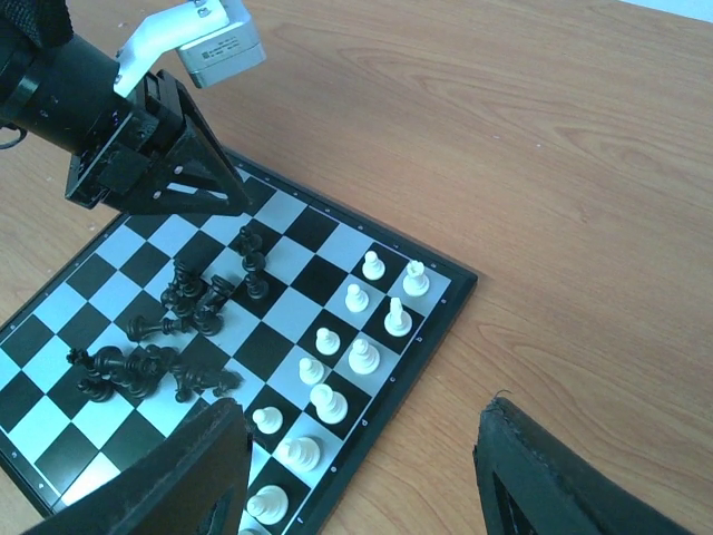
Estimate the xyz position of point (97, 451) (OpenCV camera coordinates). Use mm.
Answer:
(-167, 119, 278)

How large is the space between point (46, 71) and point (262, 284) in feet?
0.56

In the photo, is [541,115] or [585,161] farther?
[541,115]

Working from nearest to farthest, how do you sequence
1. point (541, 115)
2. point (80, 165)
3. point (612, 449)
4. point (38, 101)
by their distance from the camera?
point (38, 101), point (80, 165), point (612, 449), point (541, 115)

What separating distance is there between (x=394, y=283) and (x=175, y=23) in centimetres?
19.9

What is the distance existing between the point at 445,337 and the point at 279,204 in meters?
0.17

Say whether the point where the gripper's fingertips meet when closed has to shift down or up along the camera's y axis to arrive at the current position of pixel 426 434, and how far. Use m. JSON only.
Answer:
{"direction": "down", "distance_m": 0.071}

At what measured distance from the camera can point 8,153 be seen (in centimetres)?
45.2

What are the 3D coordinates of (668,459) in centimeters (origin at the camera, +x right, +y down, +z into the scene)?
(18.0, 11.1, 24.9)

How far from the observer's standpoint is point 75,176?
22.9cm

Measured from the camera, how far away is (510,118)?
386mm

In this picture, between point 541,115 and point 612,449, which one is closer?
point 612,449

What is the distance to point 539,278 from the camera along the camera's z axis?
0.31 m

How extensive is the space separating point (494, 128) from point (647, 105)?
0.13 m

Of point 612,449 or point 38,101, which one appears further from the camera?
point 612,449

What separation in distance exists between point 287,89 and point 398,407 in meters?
0.33

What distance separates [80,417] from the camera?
290 mm

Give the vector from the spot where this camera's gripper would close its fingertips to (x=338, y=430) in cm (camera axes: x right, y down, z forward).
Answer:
(-1.3, 6.6, 17.0)

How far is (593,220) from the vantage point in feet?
1.08

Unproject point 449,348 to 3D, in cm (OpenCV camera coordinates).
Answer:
(6.3, 5.5, 29.7)

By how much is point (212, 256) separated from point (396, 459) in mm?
198

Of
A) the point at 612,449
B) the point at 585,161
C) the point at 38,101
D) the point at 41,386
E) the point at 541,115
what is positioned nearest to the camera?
the point at 38,101

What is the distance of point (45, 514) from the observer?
0.27 metres

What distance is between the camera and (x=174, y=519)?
0.06 meters

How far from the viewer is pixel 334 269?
319 millimetres

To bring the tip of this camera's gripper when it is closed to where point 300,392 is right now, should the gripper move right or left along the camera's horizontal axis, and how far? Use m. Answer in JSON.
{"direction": "left", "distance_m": 0.037}

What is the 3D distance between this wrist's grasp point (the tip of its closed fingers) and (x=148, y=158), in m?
0.20
